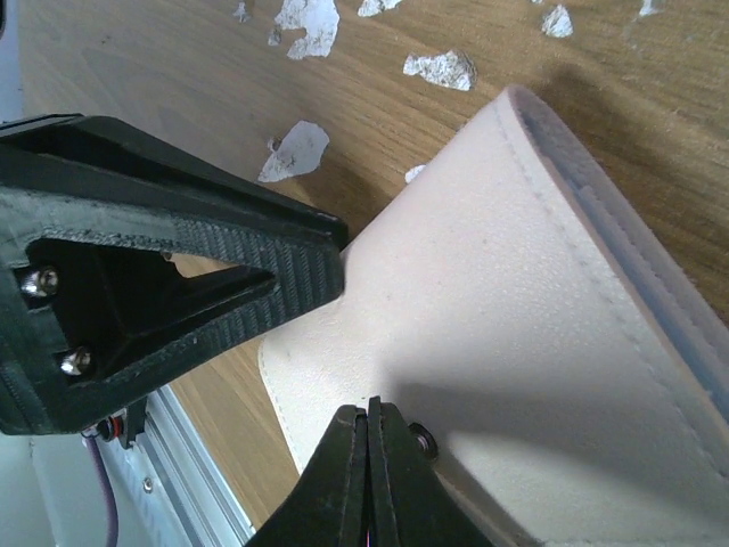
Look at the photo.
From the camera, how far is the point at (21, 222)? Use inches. 3.3
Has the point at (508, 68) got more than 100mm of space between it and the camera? no
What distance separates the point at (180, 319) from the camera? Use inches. 4.5
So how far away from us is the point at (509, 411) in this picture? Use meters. 0.076
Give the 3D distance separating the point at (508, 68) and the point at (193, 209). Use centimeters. 7.0
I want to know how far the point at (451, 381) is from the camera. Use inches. 3.4
